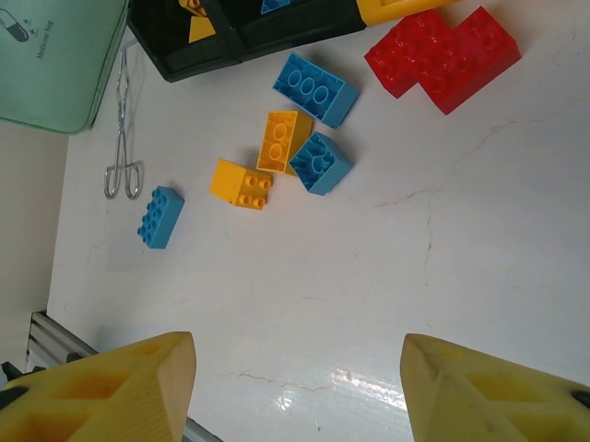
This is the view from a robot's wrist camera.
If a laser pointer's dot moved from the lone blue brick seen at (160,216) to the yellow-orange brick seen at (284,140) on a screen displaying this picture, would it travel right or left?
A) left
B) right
B
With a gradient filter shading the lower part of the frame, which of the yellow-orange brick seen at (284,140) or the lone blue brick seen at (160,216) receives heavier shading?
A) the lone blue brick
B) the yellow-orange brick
A
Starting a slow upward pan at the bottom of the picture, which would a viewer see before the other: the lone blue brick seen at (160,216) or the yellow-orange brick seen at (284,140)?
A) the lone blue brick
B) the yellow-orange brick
A
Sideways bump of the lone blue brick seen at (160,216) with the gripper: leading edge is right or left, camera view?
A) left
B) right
A
